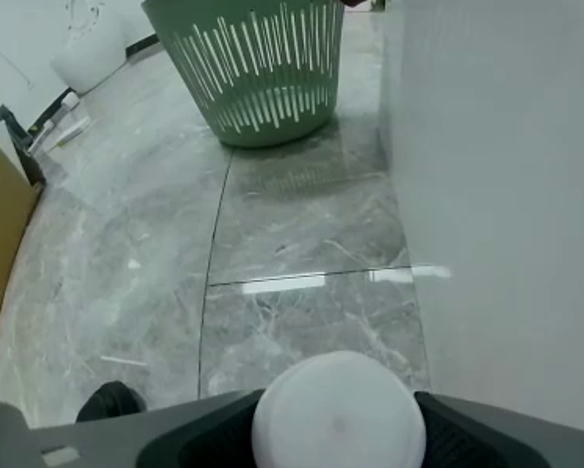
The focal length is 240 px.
> Please report the distance between the lens and the spot at pixel (229, 74).
approx. 0.334 meters
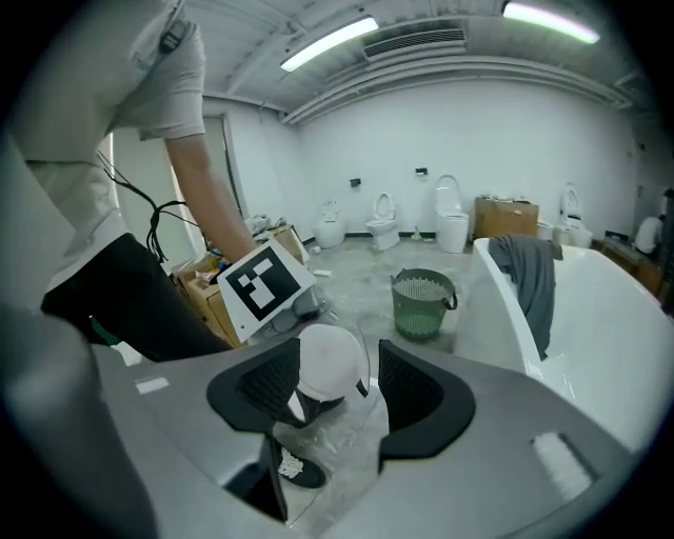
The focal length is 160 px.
> Please report the distance between the lens and the spot at pixel (295, 205).
approx. 2.948 meters
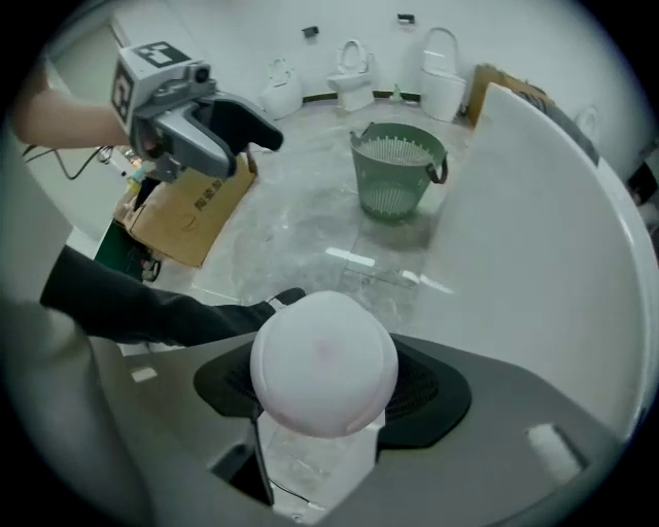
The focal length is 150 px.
> Please report the distance between the lens and the spot at pixel (327, 224).
approx. 0.712 meters
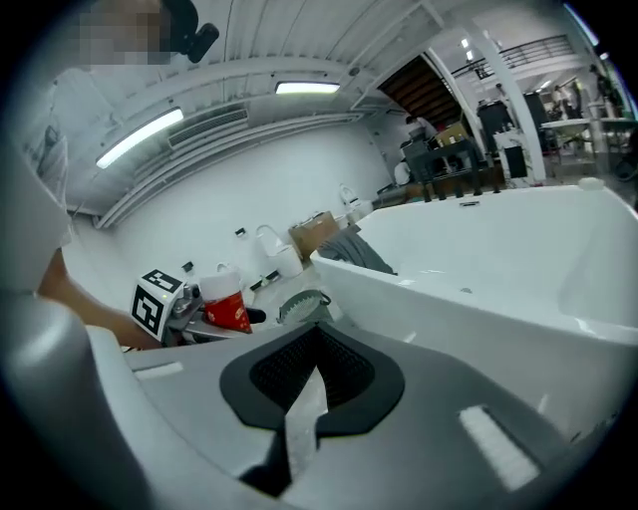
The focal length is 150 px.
> Please report the distance between the lens and the spot at pixel (183, 169).
approx. 1.902 meters
